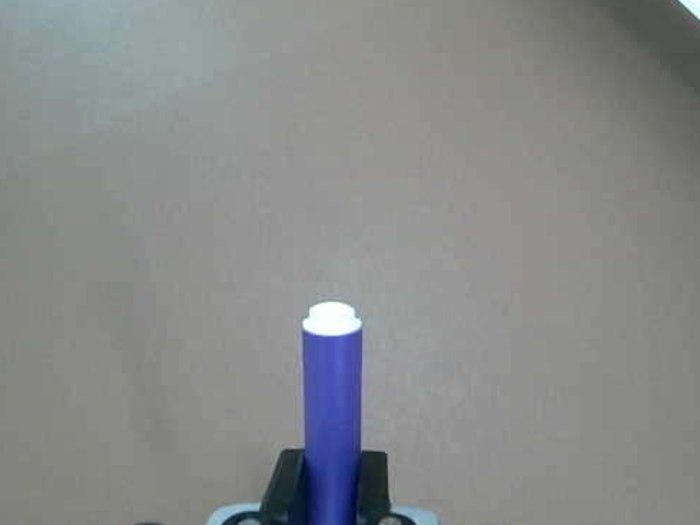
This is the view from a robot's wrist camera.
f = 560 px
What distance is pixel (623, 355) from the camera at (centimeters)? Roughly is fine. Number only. 35
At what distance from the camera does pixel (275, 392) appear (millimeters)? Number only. 337
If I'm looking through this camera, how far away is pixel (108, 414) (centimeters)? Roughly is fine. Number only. 33
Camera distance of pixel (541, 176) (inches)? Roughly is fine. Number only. 16
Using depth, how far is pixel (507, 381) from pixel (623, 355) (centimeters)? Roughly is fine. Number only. 8
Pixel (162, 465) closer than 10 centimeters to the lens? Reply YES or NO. NO
